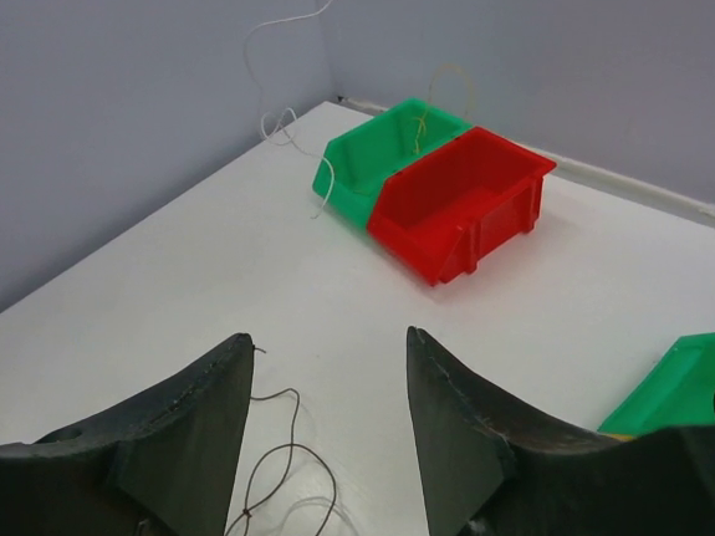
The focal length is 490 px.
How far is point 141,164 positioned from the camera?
2.351ft

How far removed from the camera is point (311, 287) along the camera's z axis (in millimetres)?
563

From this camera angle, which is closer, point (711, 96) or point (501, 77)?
point (711, 96)

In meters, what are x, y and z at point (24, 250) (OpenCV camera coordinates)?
(-0.453, -0.024, 0.650)

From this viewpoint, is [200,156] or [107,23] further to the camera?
[200,156]

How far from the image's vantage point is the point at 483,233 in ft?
1.684

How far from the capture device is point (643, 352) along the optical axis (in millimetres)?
437

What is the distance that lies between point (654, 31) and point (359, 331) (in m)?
0.419

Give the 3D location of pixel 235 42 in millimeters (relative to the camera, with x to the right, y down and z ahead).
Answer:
(-185, -341, 744)

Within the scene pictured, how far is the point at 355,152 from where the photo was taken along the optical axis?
0.651 meters

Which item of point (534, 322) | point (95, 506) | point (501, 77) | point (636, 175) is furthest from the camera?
point (501, 77)

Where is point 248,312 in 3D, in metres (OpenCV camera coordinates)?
(-0.124, 0.051, 0.552)

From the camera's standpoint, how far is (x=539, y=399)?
16.62 inches

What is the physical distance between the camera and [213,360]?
115 mm

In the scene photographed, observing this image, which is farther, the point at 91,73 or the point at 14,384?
the point at 91,73

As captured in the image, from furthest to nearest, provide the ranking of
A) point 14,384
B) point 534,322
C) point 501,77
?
point 501,77 → point 14,384 → point 534,322

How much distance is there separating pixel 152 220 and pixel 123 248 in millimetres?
60

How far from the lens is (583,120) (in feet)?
1.992

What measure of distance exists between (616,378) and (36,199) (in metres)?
0.707

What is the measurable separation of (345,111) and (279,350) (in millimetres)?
491

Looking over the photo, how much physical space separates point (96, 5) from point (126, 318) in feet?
1.267

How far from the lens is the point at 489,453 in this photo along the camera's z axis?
0.061m

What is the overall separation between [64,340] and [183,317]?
152 millimetres
